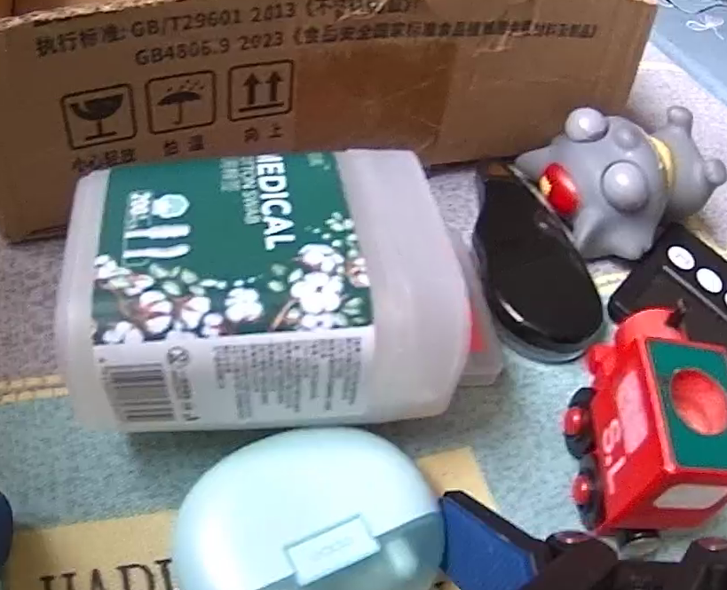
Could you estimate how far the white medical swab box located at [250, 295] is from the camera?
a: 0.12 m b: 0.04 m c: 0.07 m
a: 0.12 m
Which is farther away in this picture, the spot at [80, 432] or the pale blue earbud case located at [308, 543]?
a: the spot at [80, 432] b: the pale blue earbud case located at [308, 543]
a: the spot at [80, 432]
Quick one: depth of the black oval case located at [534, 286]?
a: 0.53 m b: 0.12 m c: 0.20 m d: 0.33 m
c: 0.20 m
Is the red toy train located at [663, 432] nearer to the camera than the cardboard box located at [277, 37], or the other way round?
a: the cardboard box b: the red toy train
b: the red toy train
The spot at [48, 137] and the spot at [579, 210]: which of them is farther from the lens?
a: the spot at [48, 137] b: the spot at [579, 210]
b: the spot at [579, 210]
